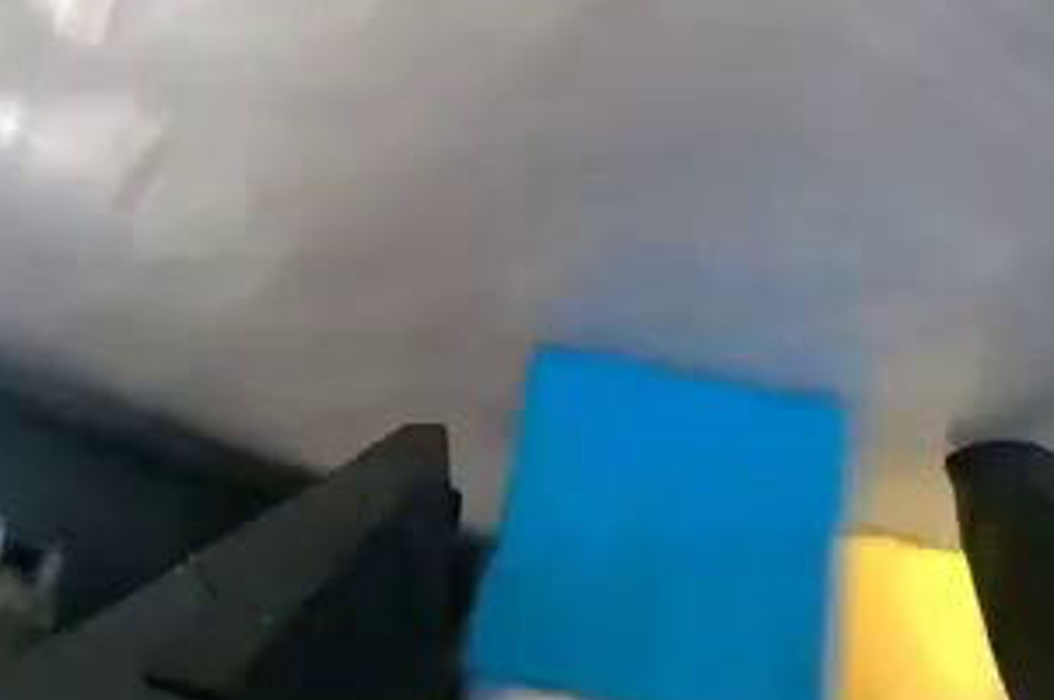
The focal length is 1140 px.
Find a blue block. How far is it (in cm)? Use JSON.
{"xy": [646, 645], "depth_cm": 8.9}
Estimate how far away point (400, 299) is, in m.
0.102
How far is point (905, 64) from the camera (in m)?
0.066
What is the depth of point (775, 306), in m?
0.092
